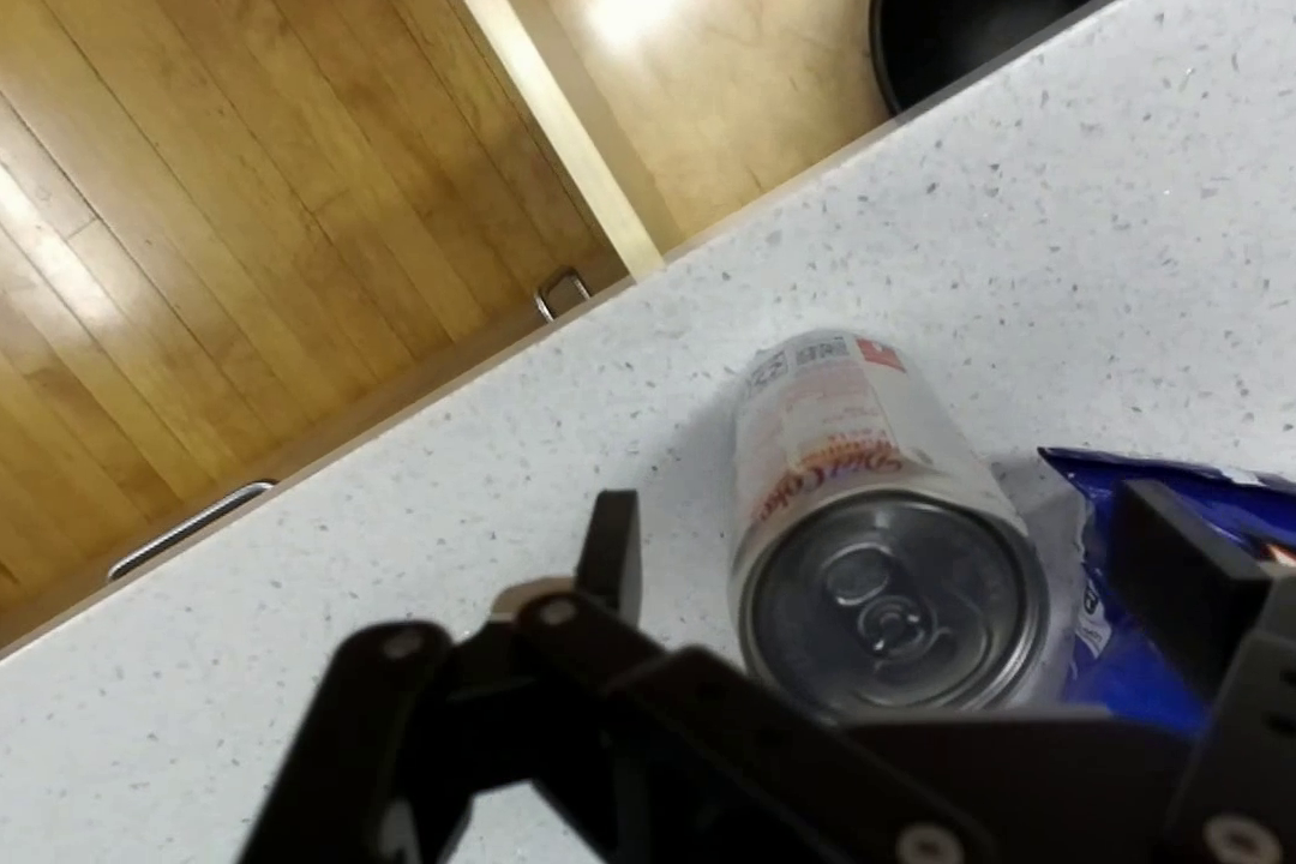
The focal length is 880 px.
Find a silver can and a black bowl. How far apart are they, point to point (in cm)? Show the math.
Silver can: pixel (887, 577), depth: about 15.6 cm
Black bowl: pixel (935, 37), depth: about 31.8 cm
Offset in the image plane: about 17.6 cm
Depth offset = 31.8 - 15.6 = 16.2 cm
Total distance = sqrt(offset in the image plane^2 + depth offset^2) = sqrt(17.6^2 + 16.2^2) = 23.9 cm
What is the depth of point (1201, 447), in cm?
25.2
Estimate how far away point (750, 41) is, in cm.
35.5
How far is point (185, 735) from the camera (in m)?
0.286
